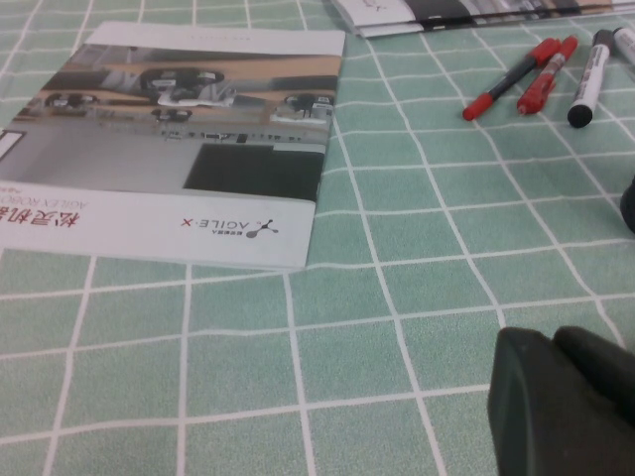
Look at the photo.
**Question:** Please compare point (x=360, y=147) and point (x=82, y=438) and say which is nearer to the camera.
**Answer:** Point (x=82, y=438)

**Question:** depth from camera for point (x=385, y=327)
Write numbers in words.
**Answer:** Twenty-eight centimetres

**Question:** What is the direct line distance between point (x=385, y=327) and point (x=360, y=147)? Write numbers in words.
**Answer:** Fifteen centimetres

**Question:** So how far away from us is point (x=448, y=234) in this picture? Write numbers in words.
**Answer:** Thirty-three centimetres

**Question:** Please estimate how far point (x=346, y=233) lies from point (x=448, y=234). Write numbers in words.
**Answer:** Six centimetres

**Question:** i need the depth for point (x=346, y=233)
Write numbers in words.
**Answer:** Thirty-three centimetres

**Question:** what depth is point (x=554, y=199) at
Write numbers in words.
**Answer:** Thirty-five centimetres

